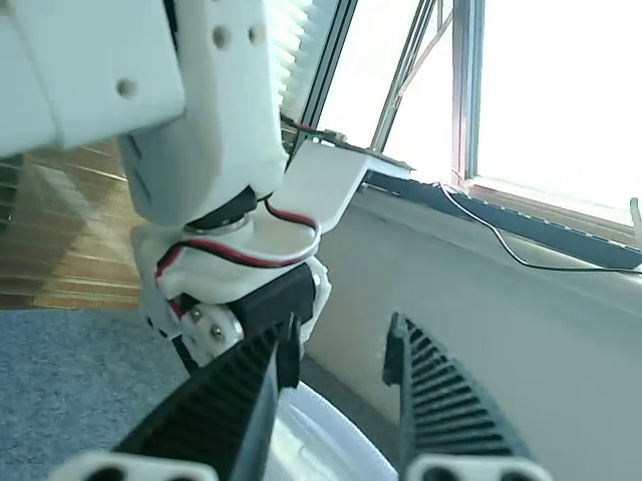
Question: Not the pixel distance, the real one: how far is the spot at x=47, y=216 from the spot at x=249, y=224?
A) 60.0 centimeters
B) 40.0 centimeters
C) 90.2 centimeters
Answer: A) 60.0 centimeters

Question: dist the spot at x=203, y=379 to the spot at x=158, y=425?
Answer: 1.5 centimeters

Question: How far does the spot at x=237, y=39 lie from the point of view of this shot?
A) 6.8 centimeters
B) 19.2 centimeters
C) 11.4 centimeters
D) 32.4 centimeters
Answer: C) 11.4 centimeters

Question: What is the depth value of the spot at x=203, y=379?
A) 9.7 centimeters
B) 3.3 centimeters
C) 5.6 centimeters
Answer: A) 9.7 centimeters

